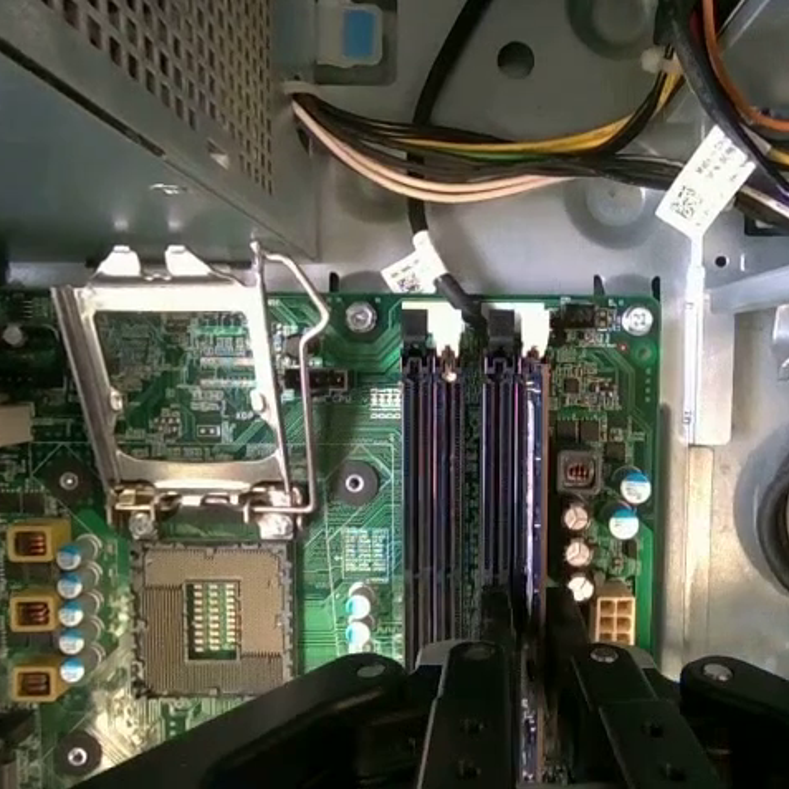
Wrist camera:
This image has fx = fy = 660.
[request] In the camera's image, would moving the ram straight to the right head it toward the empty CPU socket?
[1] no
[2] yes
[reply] [1] no
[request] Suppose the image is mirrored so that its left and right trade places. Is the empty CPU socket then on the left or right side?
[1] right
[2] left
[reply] [1] right
